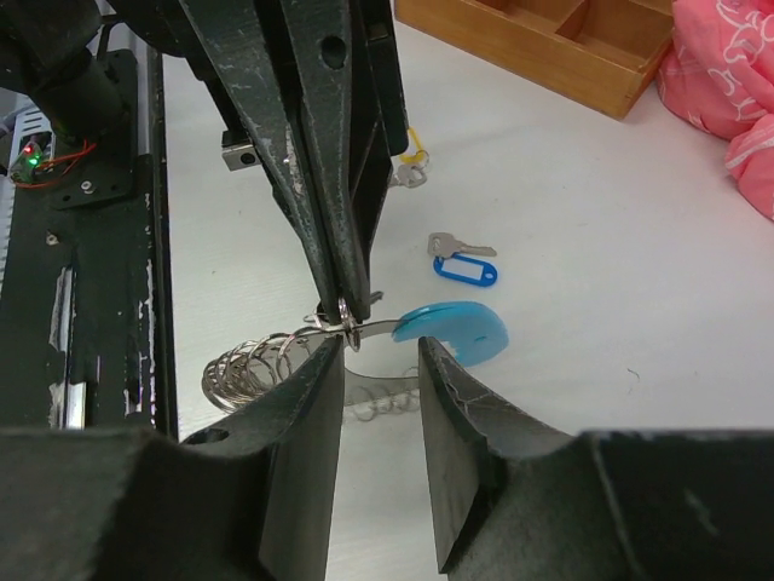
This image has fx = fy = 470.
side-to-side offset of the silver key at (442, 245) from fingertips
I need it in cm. right: 5
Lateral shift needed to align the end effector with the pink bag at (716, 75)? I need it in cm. right: 25
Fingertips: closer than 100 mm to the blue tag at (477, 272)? nope
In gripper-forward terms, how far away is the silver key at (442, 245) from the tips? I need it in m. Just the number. 0.18
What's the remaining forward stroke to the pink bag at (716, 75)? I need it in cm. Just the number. 26
